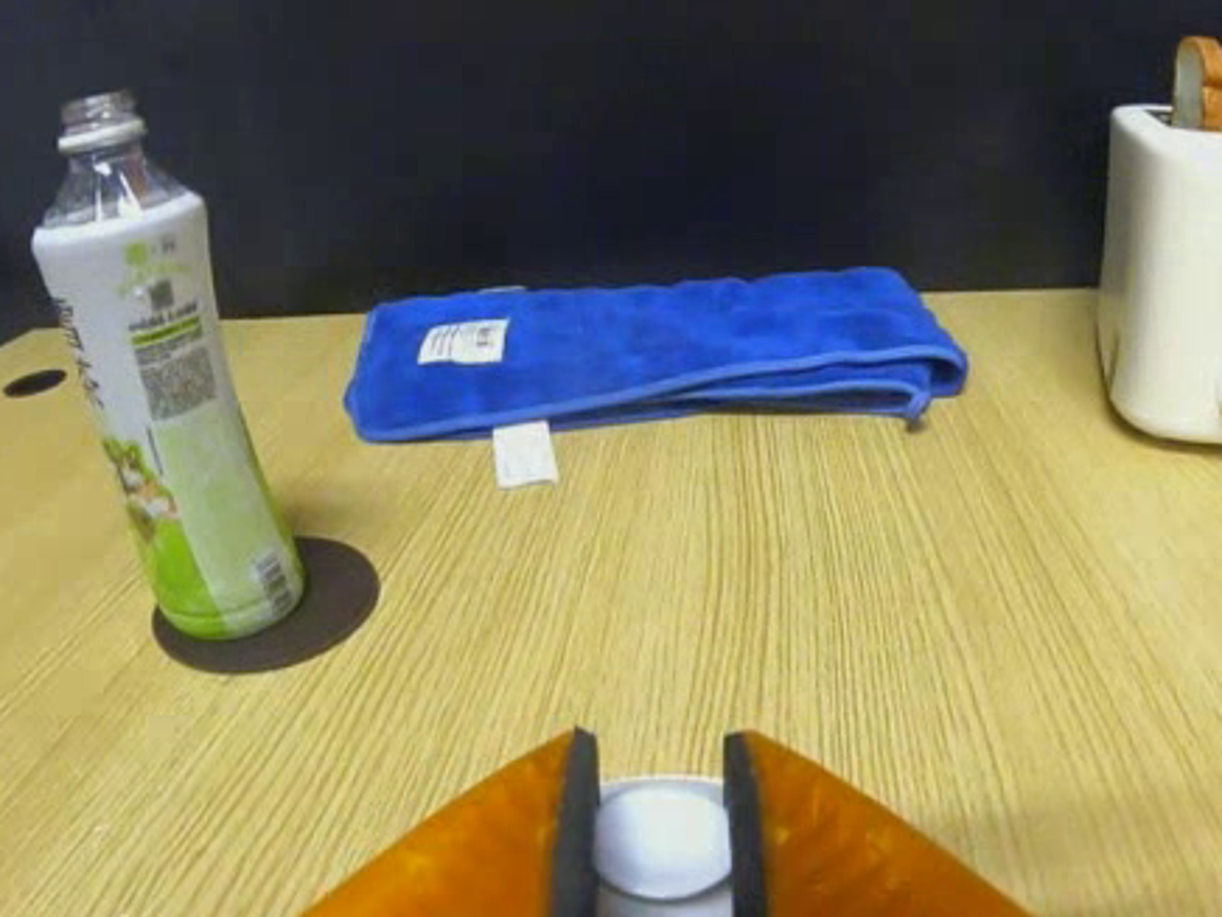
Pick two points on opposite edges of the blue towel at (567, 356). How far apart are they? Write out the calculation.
Actual span ≈ 33.8 cm
Endpoints: (358, 366), (952, 340)
Span in pixels = √((952 − 358)² + (366 − 340)²) = 595 px
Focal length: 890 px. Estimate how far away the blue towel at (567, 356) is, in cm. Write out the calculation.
Distance from the camera = focal length × actual span / span in pixels = 890 × 33.8 / 595 = 50.6 cm
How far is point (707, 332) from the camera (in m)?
0.51
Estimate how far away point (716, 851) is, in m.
0.11
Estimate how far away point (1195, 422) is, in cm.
37.7
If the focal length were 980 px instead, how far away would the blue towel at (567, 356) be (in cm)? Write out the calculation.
Distance from the camera = focal length × actual span / span in pixels = 980 × 33.8 / 595 = 55.7 cm
